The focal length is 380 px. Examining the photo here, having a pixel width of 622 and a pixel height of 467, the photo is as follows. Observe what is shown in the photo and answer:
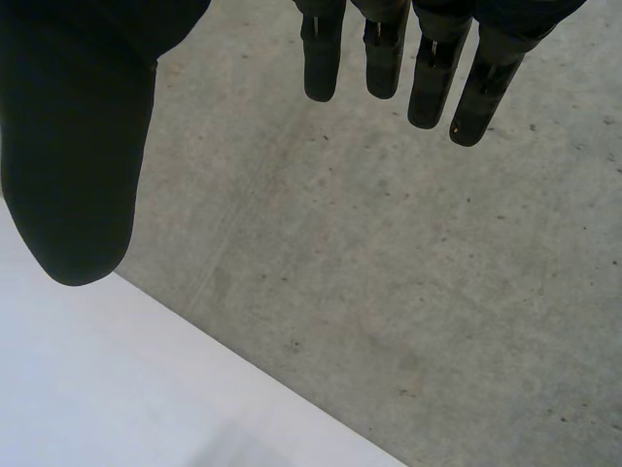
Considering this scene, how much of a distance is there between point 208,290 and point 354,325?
0.279 m

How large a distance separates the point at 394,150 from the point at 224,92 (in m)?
0.330

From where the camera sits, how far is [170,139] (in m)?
0.735

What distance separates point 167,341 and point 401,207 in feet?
1.485

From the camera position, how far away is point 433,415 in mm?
652

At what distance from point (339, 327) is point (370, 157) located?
30.3 cm

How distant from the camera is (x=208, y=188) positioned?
72.1 centimetres

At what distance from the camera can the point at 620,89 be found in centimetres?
58.6

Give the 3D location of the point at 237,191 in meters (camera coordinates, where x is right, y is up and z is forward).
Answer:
(-0.129, 0.072, 0.710)

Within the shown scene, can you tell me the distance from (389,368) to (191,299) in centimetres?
38.5

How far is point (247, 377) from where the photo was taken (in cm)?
65.0

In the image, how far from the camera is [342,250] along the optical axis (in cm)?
67.5

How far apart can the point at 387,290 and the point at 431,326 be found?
9.4 centimetres

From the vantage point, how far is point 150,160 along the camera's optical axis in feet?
2.442

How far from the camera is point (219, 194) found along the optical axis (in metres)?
0.717

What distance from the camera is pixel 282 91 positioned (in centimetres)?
69.1

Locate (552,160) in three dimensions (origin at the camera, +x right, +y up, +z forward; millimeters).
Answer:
(391, 112, 606)

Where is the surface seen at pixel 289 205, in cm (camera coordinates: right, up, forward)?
(-3.3, 4.4, 69.2)
